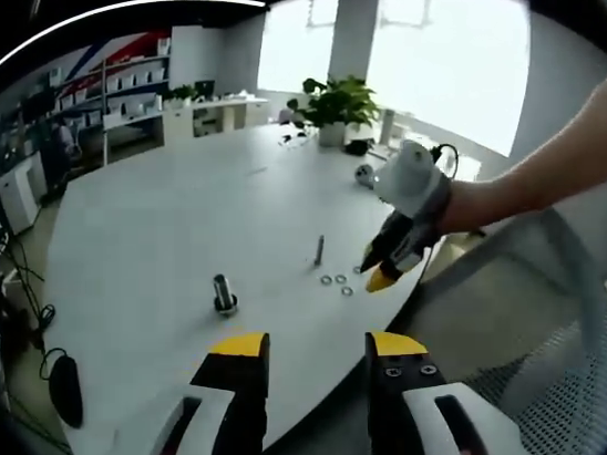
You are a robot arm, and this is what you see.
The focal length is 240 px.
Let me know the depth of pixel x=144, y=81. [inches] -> around 138.8 in
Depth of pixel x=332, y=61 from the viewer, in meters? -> around 2.588 m
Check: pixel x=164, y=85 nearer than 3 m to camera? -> no
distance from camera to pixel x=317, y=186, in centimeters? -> around 67.9 cm
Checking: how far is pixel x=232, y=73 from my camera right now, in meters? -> around 4.272 m
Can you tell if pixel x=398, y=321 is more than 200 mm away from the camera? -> yes
